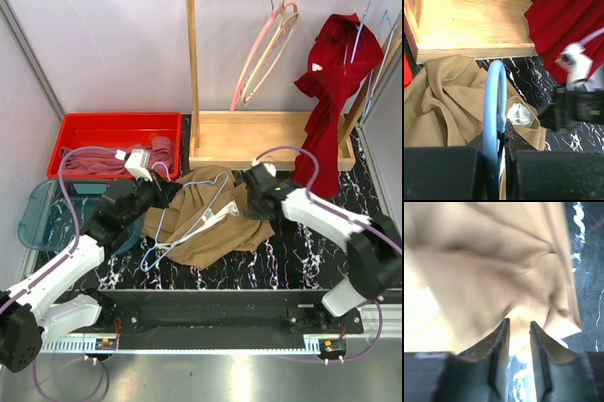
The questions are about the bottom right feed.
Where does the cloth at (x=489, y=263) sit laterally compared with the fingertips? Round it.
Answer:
0.03 metres to the left
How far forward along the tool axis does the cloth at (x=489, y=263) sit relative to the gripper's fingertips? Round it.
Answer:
about 0.06 metres
